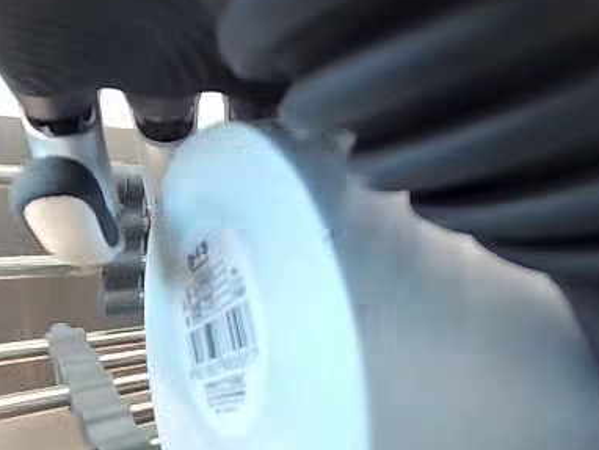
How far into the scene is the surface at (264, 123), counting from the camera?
78mm

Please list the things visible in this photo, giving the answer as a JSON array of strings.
["white round object", "oval label with a barcode", "black ribbed gripper parts", "robotic fingers", "metal rack bars", "grey plastic rack piece"]

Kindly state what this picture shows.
The picture shows a white round object with a barcode label on its flat end, close to a dark robotic hand, with a metal rack behind it.

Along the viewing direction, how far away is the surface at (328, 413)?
69mm

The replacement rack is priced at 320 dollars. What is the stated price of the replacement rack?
320 dollars

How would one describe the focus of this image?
The image is rather blurry, particularly in the foreground.

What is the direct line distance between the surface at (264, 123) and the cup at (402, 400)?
47mm

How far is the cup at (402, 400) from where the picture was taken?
66mm

